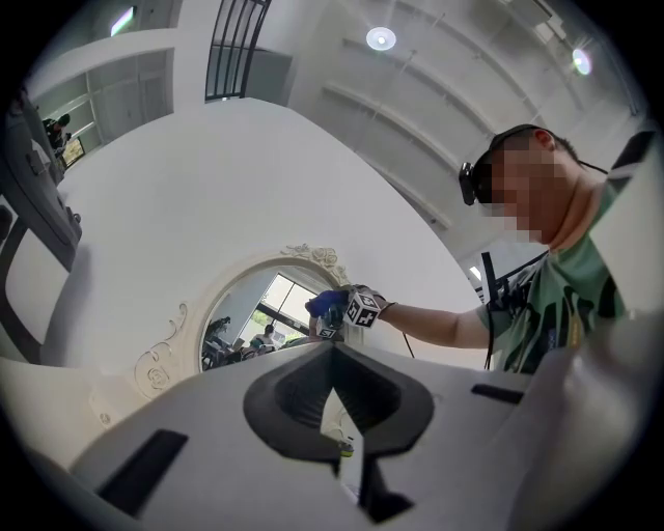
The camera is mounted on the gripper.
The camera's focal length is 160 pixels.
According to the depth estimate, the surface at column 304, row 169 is 0.940 m from the camera.
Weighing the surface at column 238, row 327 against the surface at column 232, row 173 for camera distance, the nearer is the surface at column 238, row 327.
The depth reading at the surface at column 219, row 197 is 0.581 m.
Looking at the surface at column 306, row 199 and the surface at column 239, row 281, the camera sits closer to the surface at column 239, row 281.
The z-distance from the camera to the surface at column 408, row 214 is 1.248 m.
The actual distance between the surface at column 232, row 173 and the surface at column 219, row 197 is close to 0.210 m.
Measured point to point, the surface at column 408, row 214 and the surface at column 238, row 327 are 1.417 m apart.
